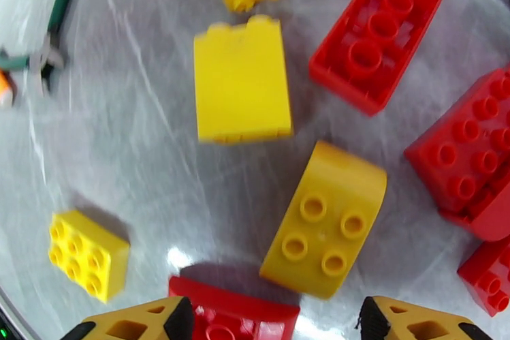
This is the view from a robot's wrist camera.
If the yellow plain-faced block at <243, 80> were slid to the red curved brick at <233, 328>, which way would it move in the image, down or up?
Down
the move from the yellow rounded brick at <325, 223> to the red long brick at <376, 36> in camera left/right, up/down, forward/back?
2.0 cm to the right, 6.9 cm up, 0.8 cm back
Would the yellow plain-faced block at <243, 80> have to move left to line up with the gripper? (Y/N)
N
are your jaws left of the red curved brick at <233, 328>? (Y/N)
N
